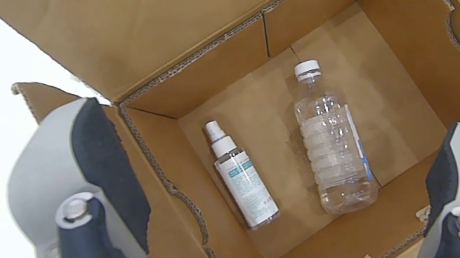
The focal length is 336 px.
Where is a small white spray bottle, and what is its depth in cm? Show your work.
Position in the image: (240, 174)
Opposite edges: (208, 122), (267, 224)
Apparent span = √((267 − 208)² + (224 − 122)²) = 118 px
Physical span ≈ 13.8 cm
Distance from the camera = focal length × physical span / apparent span = 336 × 13.8 / 118 = 39.3 cm
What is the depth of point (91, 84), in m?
0.258
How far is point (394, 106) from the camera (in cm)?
43.7
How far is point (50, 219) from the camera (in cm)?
8.4
